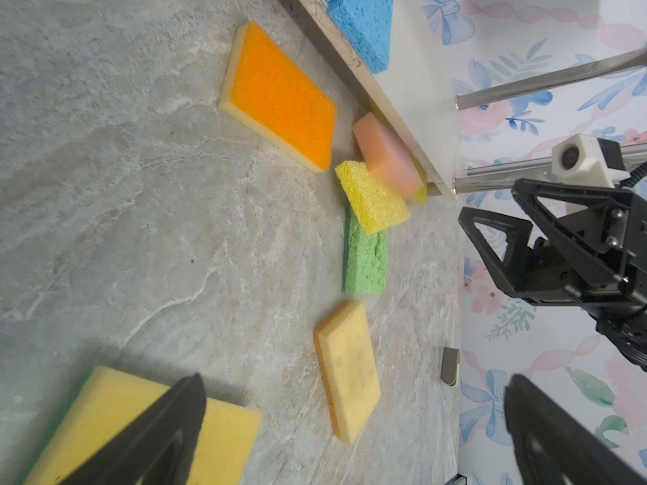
Please find the distance between the tan-yellow sponge @ (x=381, y=208) and the gripper's fingertips.
Answer:
Around 26.2 cm.
Which way should you move, and how far in each direction, so you point directly at the blue sponge @ (x=362, y=10)?
Answer:
Right by 1.1 cm, up by 11.2 cm.
In this wrist-cam shot, is the pink sponge @ (x=387, y=157) on the left or the right side of the fingers?
Answer:
Right.
Moving forward 40 cm along where it's aimed, does the hand stay short of the blue sponge @ (x=362, y=10)? Reply YES or NO.
Answer:
NO.
Estimate how much forward motion is left before the fingertips draw level with the pink sponge @ (x=387, y=157).
Answer:
Around 28.6 cm.
